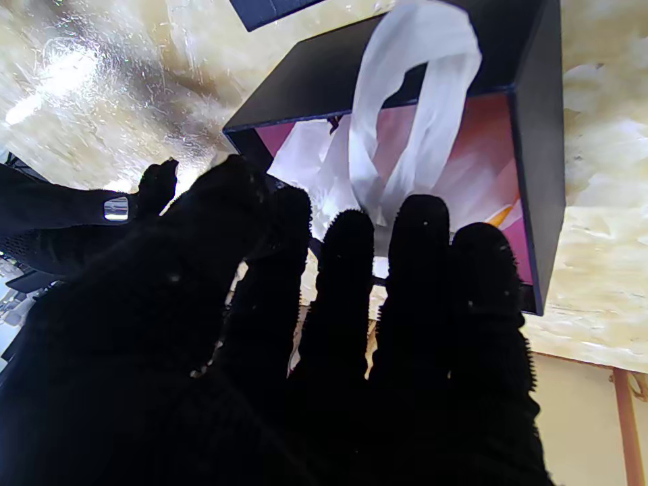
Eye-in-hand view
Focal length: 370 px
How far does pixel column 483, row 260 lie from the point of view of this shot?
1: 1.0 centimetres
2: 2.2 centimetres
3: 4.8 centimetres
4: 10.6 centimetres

4: 10.6 centimetres

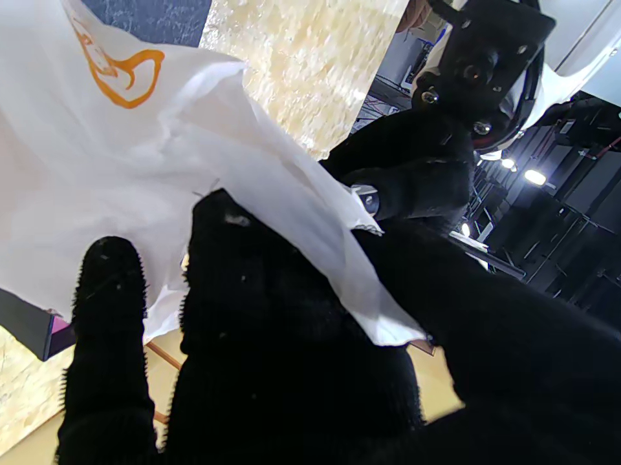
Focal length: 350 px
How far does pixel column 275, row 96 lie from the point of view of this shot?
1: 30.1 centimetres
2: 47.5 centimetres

2: 47.5 centimetres

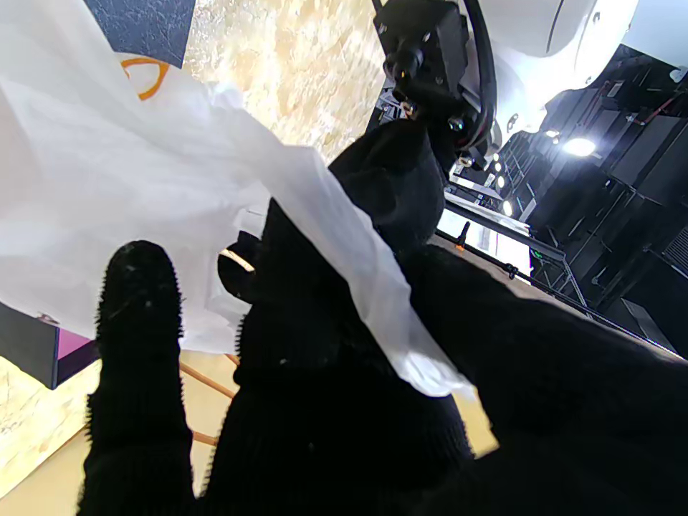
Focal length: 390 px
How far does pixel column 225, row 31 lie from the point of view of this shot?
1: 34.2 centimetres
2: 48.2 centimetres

1: 34.2 centimetres

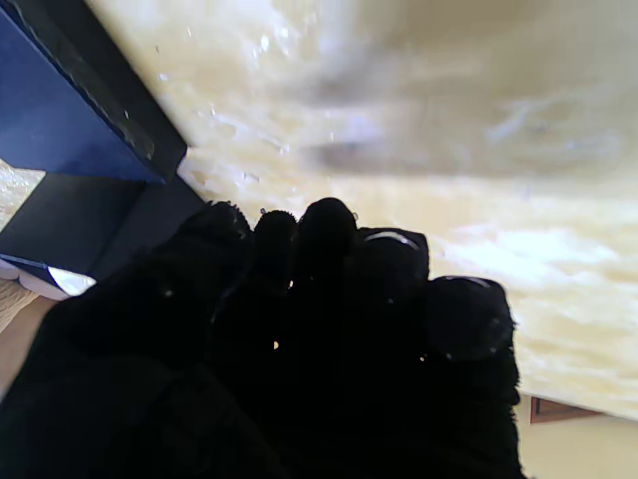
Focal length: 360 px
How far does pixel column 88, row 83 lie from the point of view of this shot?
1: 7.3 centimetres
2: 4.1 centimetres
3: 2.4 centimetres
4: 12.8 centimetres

4: 12.8 centimetres

